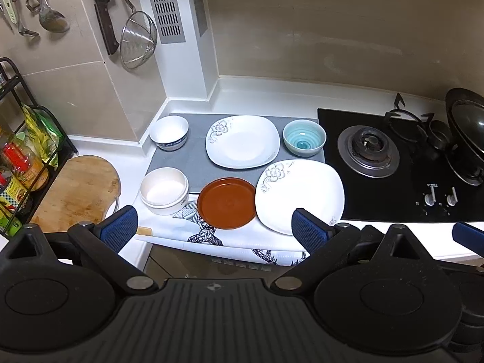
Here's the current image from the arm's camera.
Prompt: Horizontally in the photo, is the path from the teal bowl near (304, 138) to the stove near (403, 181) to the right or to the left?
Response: right

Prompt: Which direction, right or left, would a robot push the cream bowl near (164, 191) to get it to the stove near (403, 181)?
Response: right

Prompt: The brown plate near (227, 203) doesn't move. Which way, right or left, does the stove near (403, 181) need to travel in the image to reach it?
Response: left

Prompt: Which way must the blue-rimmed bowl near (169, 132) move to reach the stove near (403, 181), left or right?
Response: right

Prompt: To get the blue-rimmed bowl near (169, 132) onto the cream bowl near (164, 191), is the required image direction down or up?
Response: down

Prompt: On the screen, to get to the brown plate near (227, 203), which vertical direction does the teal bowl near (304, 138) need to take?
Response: down

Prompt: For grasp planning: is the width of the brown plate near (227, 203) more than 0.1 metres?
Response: yep

